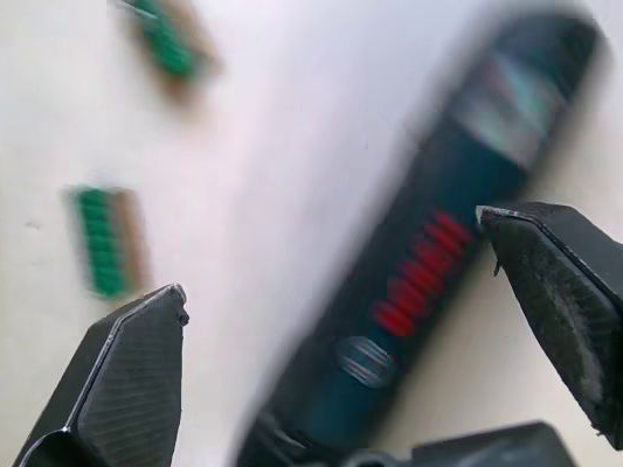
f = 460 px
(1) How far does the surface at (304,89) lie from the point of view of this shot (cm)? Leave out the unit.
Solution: 17.3
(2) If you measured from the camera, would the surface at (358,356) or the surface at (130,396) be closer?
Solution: surface at (130,396)
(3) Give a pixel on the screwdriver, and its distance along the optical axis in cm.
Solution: (434,256), 13.1 cm
